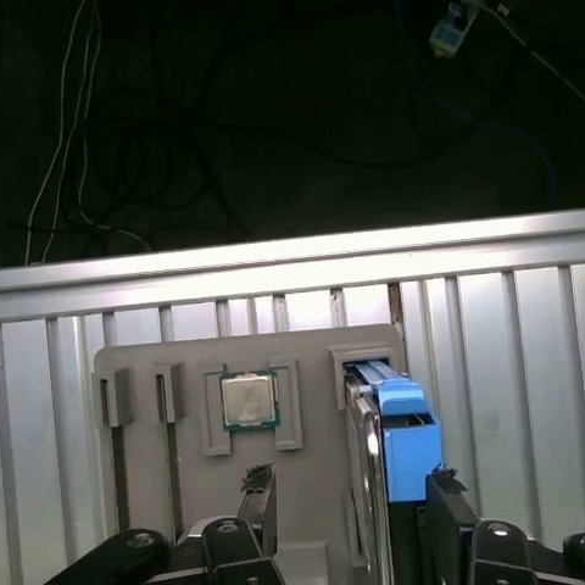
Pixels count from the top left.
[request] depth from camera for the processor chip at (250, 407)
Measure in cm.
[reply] 31.2 centimetres
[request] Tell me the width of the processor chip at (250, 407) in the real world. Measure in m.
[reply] 0.034 metres
